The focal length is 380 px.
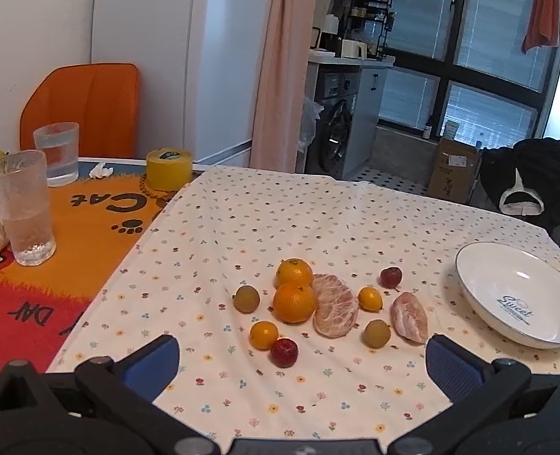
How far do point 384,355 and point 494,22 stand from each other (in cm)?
293.5

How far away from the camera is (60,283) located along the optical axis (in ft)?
1.221

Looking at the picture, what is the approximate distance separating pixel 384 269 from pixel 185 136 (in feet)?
2.789

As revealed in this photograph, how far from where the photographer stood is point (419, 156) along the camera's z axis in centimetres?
278.9

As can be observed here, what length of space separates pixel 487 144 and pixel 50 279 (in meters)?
3.025

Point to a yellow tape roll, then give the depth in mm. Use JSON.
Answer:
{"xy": [168, 169], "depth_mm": 586}

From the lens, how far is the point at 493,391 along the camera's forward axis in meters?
0.070

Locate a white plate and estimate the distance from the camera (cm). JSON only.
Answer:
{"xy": [523, 296], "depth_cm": 42.8}

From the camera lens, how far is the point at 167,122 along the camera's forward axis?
1.103 m

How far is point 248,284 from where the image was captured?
408 millimetres

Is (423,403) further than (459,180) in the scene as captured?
No

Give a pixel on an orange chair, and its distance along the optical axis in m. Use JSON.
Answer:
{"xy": [84, 107], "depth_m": 1.068}

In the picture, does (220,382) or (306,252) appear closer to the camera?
(220,382)

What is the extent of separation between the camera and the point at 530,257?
46.1 centimetres

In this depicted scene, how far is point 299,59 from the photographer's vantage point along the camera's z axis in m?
1.328

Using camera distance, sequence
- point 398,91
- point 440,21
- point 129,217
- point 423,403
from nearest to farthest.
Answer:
point 423,403 → point 129,217 → point 440,21 → point 398,91

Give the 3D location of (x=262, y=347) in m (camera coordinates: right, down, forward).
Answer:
(-0.016, 0.106, 0.322)

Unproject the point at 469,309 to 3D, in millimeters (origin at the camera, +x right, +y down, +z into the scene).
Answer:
(228, 98, 405)

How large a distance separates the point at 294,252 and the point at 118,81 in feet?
3.031

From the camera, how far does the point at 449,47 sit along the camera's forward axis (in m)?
2.448
